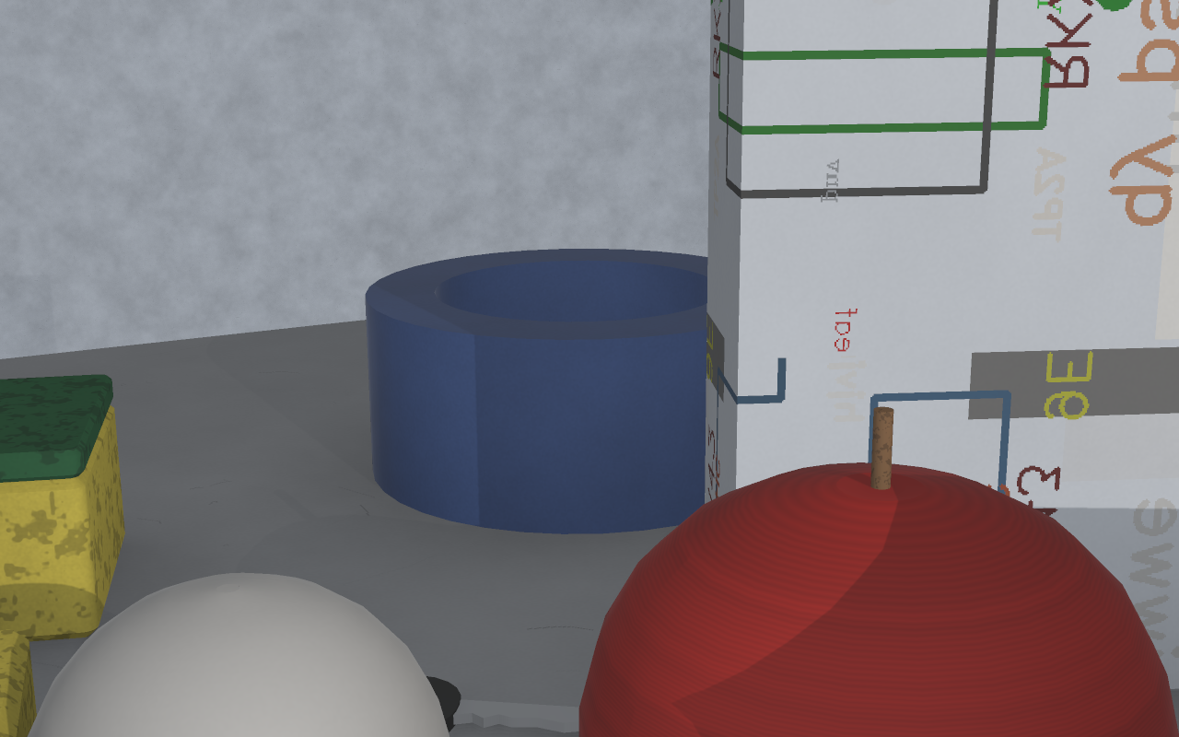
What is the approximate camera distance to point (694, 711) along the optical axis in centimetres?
19.0

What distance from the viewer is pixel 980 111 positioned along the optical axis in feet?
0.910

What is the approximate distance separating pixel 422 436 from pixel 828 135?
0.523 ft

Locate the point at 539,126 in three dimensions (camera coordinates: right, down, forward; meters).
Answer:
(-0.089, -0.429, 2.905)

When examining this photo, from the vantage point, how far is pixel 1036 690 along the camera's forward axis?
0.603ft

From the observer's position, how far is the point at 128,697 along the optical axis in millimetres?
199

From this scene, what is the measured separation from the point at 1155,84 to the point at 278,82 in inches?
103.23

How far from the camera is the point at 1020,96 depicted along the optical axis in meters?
0.277

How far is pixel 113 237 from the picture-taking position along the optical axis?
2.791m

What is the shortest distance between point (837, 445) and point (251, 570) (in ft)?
0.488

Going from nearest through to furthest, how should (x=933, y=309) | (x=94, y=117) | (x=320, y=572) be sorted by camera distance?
(x=933, y=309) < (x=320, y=572) < (x=94, y=117)

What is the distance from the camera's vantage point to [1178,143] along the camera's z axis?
28.2 cm

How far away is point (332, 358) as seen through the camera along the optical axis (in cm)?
55.5

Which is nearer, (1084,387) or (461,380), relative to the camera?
(1084,387)

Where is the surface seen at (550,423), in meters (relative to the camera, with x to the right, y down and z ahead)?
(-0.009, 0.013, 0.386)

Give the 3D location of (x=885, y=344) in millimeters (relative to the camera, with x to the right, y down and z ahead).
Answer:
(52, -4, 287)

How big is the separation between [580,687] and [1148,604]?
0.107 metres

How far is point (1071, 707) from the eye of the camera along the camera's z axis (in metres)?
0.185

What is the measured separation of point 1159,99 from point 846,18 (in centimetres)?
5.6

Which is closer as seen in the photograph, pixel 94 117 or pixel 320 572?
pixel 320 572

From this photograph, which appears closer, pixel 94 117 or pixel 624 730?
pixel 624 730

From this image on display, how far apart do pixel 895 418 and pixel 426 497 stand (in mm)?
151

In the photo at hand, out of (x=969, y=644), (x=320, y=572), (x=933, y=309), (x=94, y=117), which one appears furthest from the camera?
(x=94, y=117)
